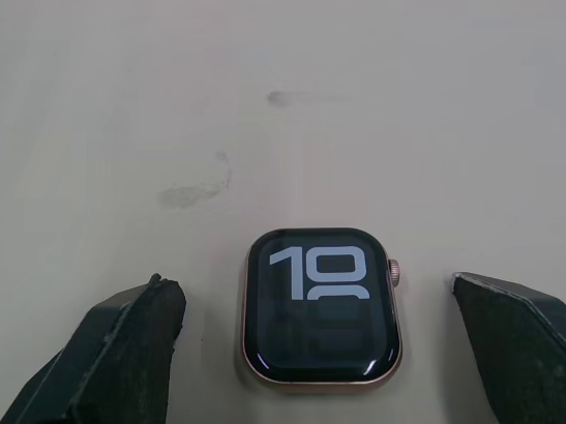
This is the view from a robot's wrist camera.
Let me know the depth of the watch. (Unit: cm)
9.4 cm
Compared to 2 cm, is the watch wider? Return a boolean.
true
